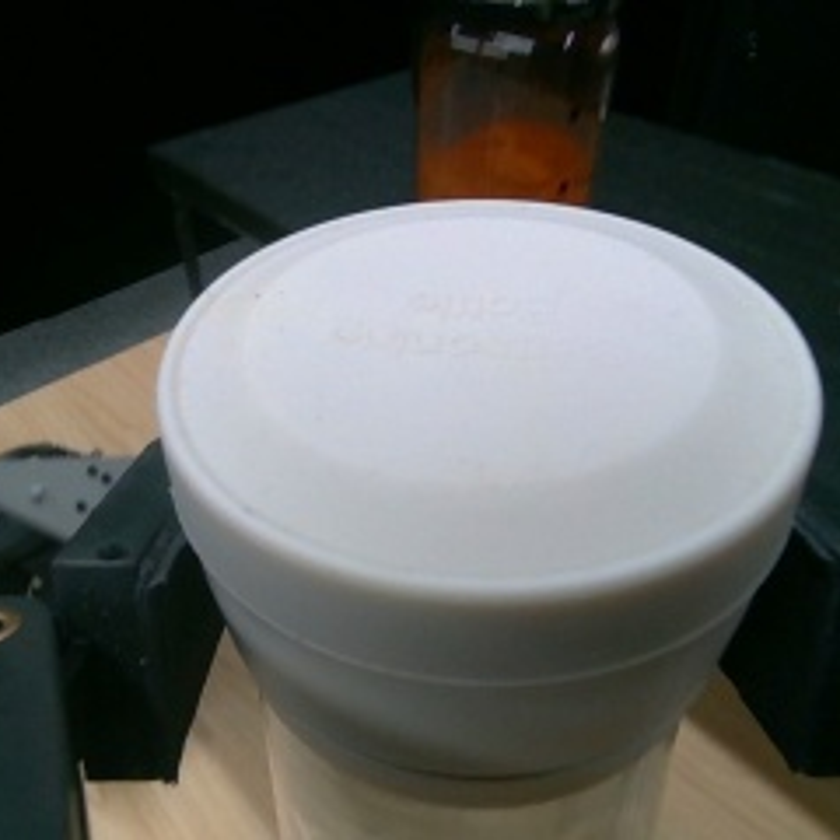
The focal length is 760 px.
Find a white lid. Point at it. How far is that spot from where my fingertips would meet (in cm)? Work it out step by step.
Where the fingertips would meet: pixel (440, 464), depth: about 11.2 cm
White lid: pixel (491, 390), depth: about 6.5 cm
Forward = object depth - fingertip depth = 6.5 - 11.2 = -4.7 cm
Right of the fingertips: about 0.1 cm
Down from the fingertips: about -0.9 cm
Straight-line distance = sqrt(forward^2 + right^2 + down^2) = sqrt((-4.7)^2 + 0.1^2 + (-0.9)^2) = 4.8 cm
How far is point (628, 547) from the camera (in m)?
0.054
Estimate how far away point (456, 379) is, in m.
0.066
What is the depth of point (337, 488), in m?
0.058
